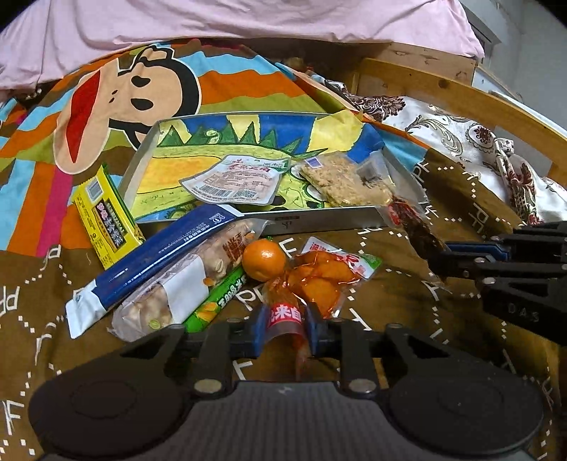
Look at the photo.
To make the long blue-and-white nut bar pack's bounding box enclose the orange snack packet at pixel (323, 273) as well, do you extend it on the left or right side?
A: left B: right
B: right
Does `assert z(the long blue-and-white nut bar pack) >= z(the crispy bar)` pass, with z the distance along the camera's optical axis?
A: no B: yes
A: no
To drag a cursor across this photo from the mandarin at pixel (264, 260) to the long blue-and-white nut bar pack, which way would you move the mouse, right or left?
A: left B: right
A: left
